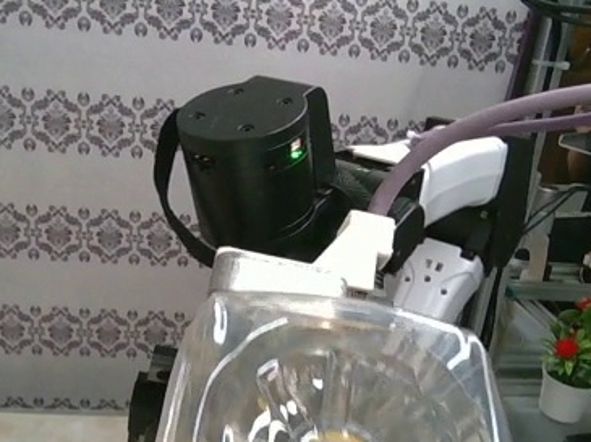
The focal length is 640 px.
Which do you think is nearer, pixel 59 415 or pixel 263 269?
pixel 263 269

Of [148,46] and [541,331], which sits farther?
[541,331]

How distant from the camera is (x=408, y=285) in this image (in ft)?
1.84

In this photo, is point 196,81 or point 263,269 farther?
point 196,81

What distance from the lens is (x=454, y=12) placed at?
73.9 centimetres

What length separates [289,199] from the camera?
0.28 metres

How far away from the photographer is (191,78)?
0.71m

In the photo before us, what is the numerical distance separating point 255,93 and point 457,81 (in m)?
0.53

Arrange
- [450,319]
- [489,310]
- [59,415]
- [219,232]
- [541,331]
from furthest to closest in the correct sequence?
[541,331] → [489,310] → [59,415] → [450,319] → [219,232]

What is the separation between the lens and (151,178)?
2.435 ft

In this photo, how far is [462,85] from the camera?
0.77 meters

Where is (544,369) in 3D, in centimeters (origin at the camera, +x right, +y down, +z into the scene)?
(31.7, 19.0, 80.9)

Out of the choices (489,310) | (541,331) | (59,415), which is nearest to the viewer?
(59,415)

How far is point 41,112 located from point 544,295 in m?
0.82

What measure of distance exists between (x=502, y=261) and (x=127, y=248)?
0.43m

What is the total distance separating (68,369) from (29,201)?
0.23 m

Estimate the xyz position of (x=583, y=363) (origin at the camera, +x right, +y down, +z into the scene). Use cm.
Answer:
(35.3, 17.5, 78.0)

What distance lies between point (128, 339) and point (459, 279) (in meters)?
0.45

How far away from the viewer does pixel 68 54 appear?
685 millimetres

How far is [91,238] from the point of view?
754 millimetres

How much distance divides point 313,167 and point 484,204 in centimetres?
29.2

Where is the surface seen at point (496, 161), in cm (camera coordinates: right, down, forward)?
(16.1, -4.7, 52.2)

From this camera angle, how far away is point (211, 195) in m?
0.27
